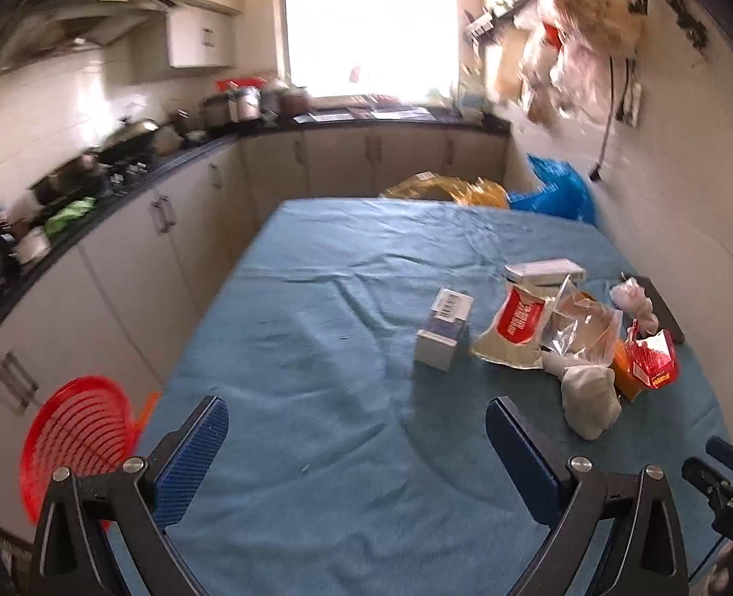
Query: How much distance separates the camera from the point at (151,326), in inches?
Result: Somewhere near 34.8in.
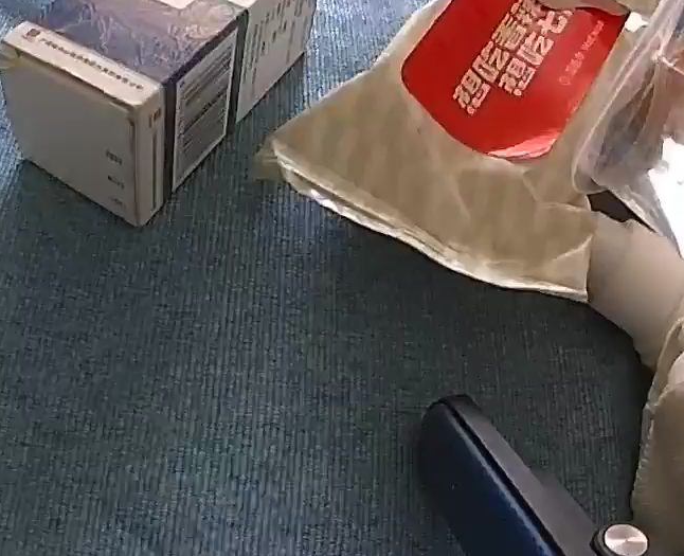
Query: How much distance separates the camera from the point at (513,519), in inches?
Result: Somewhere near 3.4in.
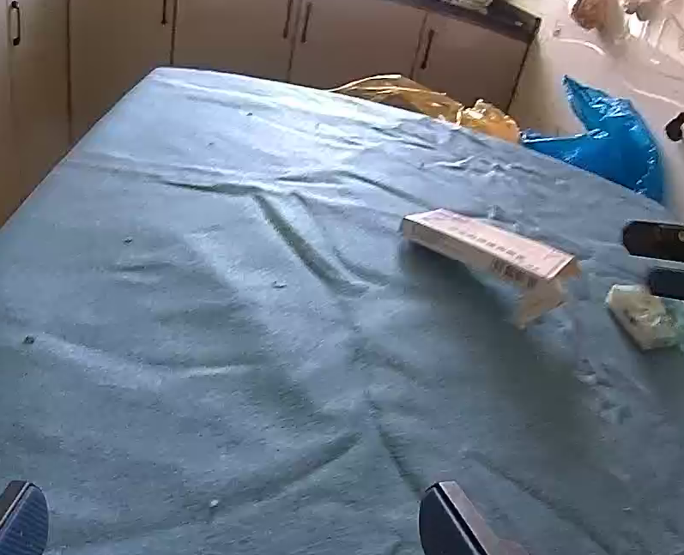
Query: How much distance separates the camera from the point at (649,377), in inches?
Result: Somewhere near 12.9in.
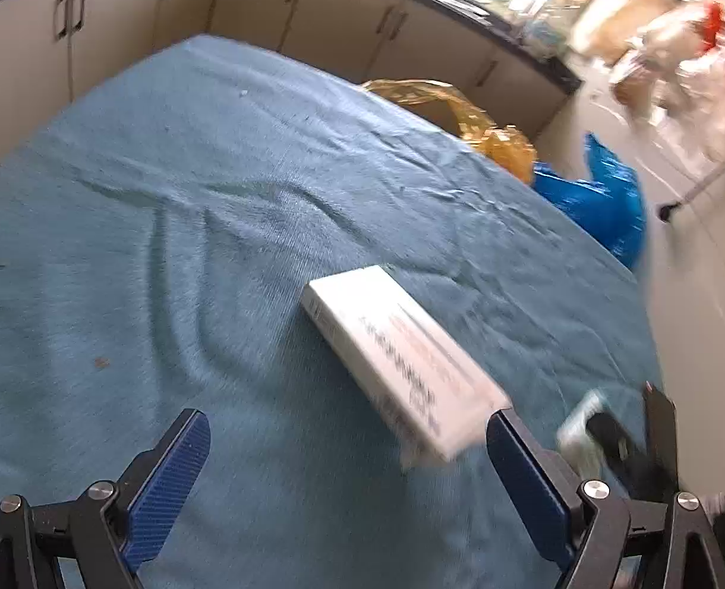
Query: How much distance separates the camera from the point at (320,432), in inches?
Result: Somewhere near 6.4in.
